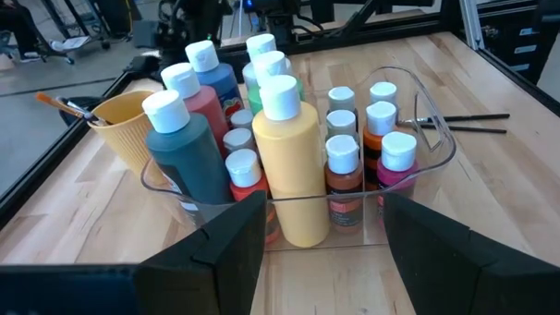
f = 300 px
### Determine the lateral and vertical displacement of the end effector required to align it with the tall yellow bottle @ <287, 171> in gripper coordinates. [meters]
left: 0.018 m, down: 0.034 m

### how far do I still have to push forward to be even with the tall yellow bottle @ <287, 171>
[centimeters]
10.6 cm

